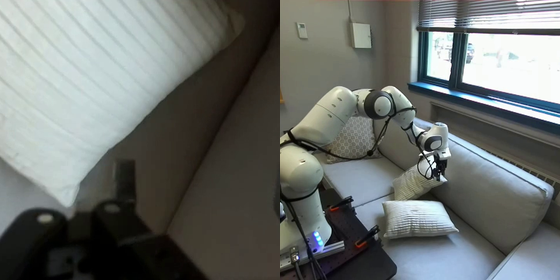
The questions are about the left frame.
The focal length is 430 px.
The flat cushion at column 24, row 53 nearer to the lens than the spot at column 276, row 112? yes
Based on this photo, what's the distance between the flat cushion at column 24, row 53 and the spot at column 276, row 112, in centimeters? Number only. 23.9
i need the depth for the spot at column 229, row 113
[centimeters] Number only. 50.6
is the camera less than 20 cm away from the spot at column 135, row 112 no
